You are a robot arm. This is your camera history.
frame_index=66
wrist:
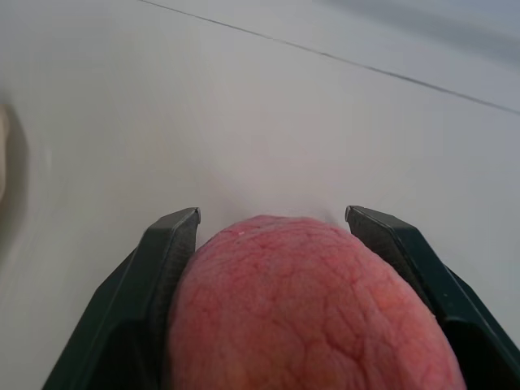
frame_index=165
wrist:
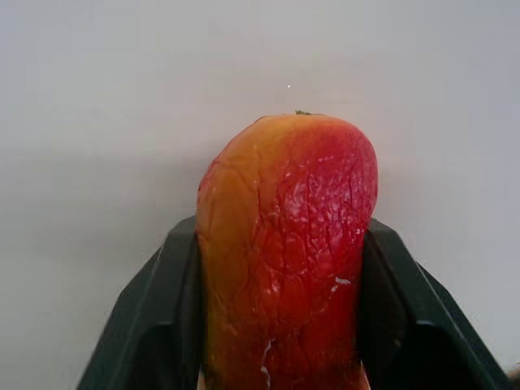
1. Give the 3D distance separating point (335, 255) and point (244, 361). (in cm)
2.9 cm
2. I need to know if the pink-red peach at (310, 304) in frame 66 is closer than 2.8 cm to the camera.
no
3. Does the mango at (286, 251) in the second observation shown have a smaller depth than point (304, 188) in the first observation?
yes
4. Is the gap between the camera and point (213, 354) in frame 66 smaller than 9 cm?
yes
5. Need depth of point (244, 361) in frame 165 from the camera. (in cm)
6.5 cm
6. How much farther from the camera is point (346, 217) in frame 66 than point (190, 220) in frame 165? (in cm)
2.6 cm
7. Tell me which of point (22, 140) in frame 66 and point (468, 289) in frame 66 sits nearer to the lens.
point (468, 289) in frame 66
